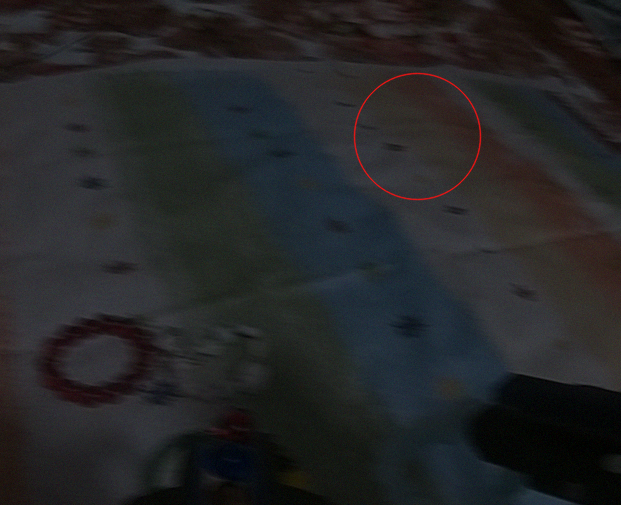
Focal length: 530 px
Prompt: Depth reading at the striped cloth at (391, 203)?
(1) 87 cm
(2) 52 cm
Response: (2) 52 cm

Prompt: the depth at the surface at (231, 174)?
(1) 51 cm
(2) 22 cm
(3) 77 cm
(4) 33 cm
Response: (1) 51 cm

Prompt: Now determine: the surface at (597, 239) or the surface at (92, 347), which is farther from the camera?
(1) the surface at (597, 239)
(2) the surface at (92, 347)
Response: (1) the surface at (597, 239)

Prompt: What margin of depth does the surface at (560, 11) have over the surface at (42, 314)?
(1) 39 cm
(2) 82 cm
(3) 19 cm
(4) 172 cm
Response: (2) 82 cm

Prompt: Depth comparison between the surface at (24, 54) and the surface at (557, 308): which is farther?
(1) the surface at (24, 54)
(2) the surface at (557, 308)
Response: (1) the surface at (24, 54)

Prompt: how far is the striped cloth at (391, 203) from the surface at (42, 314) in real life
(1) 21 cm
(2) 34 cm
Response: (2) 34 cm

